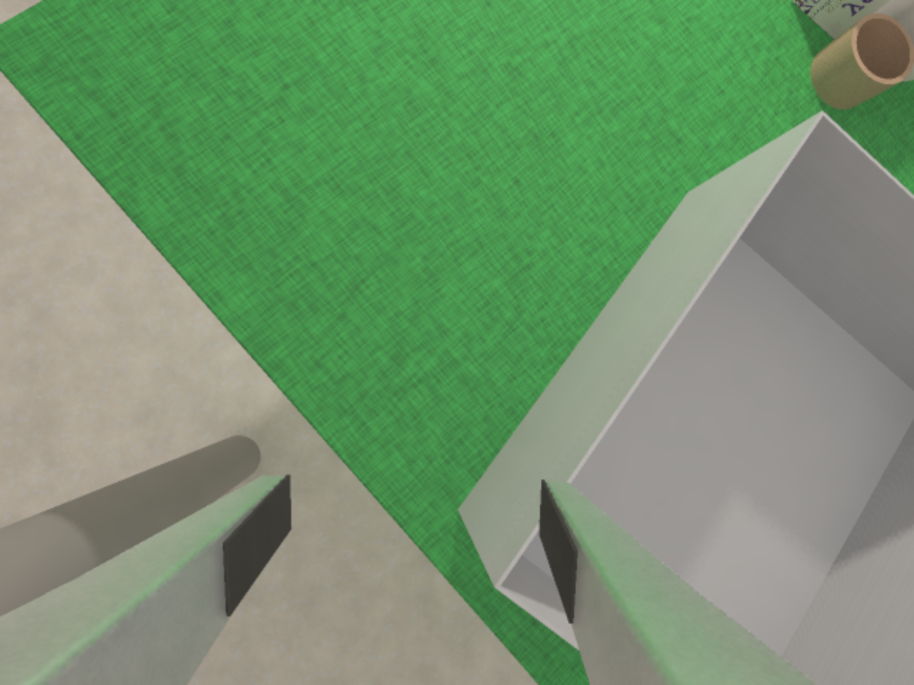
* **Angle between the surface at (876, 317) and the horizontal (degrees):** 90
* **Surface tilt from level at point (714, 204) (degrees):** 90
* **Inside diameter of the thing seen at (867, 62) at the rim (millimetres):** 51
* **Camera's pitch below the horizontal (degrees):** 80
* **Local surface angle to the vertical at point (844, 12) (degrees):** 0
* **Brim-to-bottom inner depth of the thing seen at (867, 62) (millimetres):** 32
